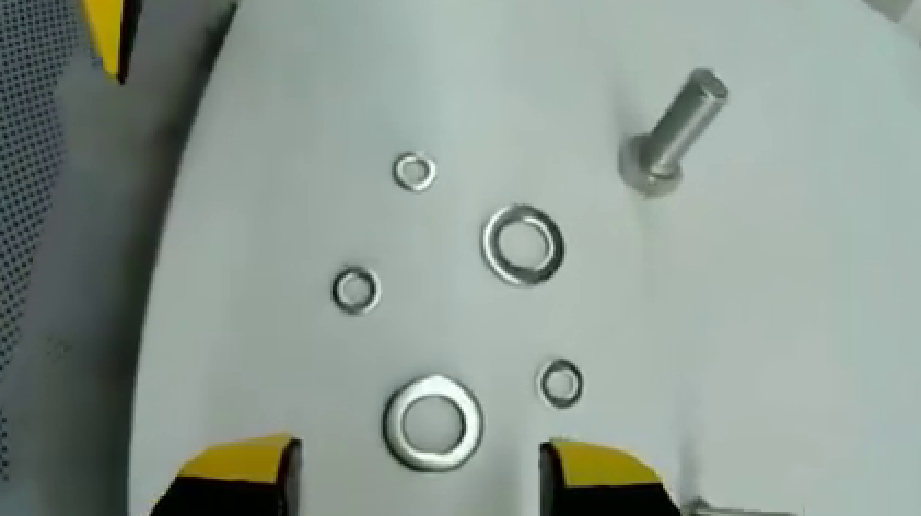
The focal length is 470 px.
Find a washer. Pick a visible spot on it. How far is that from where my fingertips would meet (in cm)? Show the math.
Where the fingertips would meet: pixel (413, 454), depth ≈ 12.5 cm
Washer: pixel (438, 385), depth ≈ 16.3 cm
Ahead = object depth - fingertip depth = 16.3 - 12.5 = 3.8 cm
Right of the fingertips ≈ 1.0 cm
Down from the fingertips ≈ -0.9 cm
Total distance = sqrt(ahead^2 + right^2 + down^2) = sqrt(3.8^2 + 1.0^2 + (-0.9)^2) = 4.0 cm
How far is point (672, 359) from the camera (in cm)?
16.7
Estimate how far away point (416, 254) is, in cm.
18.6
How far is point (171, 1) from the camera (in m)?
0.214
